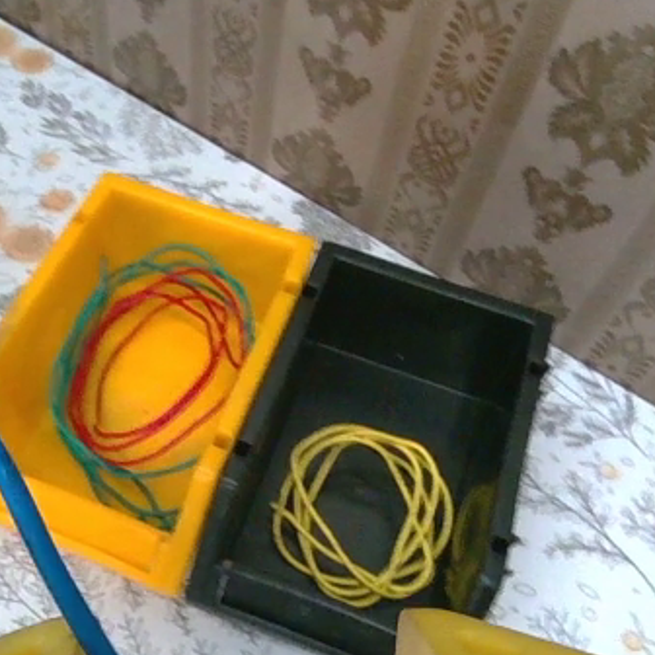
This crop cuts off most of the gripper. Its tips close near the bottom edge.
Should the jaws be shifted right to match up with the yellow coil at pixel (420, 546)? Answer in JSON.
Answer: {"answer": true}
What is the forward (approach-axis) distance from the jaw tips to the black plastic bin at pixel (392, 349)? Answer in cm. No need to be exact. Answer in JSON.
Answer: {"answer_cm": 32}
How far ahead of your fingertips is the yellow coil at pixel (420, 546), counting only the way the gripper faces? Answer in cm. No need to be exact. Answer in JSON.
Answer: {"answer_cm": 23}
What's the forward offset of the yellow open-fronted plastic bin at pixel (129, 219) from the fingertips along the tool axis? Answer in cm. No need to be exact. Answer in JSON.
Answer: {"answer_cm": 33}
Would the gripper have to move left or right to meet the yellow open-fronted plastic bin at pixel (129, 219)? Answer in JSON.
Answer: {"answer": "left"}
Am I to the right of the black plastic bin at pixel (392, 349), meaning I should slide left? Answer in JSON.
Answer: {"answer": false}
